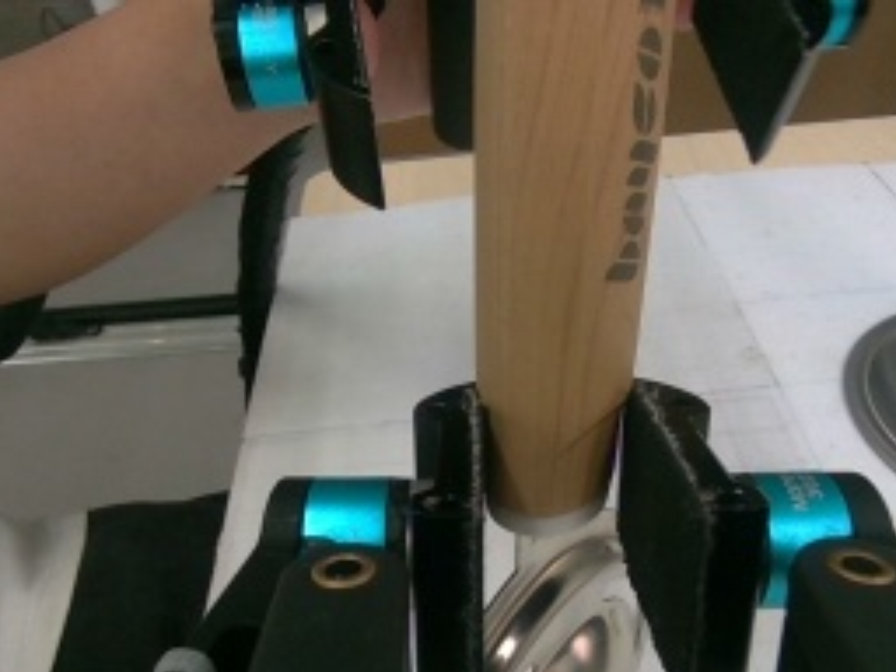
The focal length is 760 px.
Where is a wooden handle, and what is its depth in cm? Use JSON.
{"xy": [572, 54], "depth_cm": 8.1}
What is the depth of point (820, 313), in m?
0.39
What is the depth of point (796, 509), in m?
0.08
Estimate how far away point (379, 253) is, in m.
0.45
